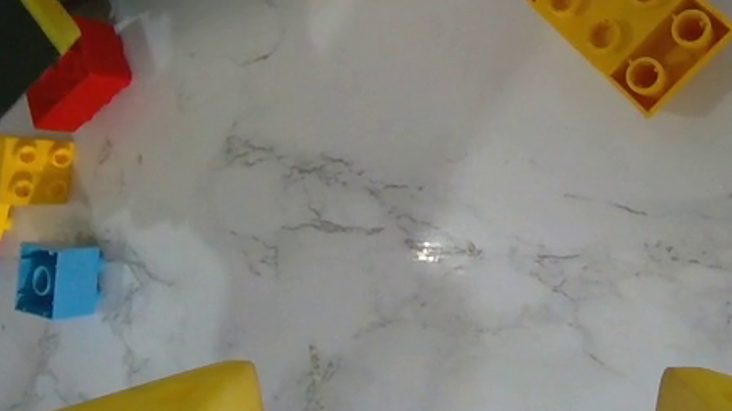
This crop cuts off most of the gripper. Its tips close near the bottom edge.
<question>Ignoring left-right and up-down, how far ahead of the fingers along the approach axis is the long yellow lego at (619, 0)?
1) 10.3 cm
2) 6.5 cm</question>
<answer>1) 10.3 cm</answer>
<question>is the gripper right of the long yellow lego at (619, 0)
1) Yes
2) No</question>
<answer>2) No</answer>
